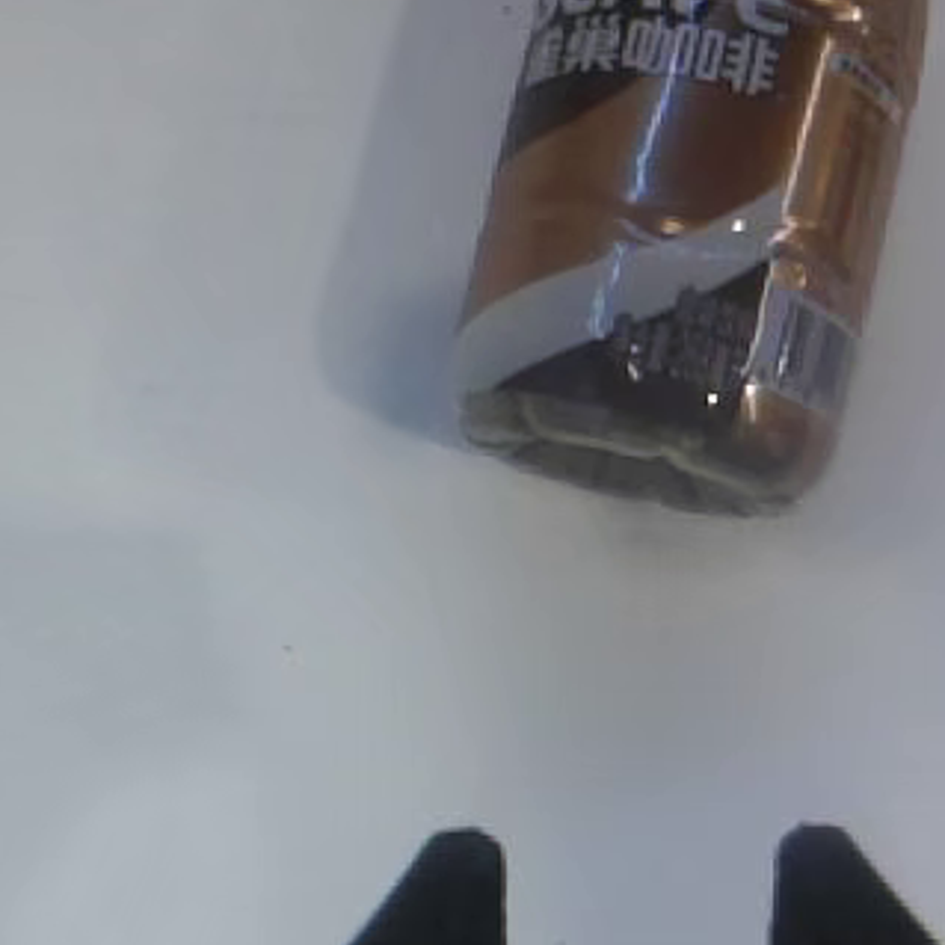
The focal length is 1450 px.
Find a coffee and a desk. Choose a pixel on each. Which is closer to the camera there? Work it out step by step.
Coffee: at (685, 185), depth ≈ 18.9 cm
Desk: at (22, 484), depth ≈ 23.5 cm
Compare the depths: 18.9 < 23.5
Closer: coffee
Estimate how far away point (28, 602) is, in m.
0.235
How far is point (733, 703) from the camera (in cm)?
24.9
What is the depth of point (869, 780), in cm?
25.2
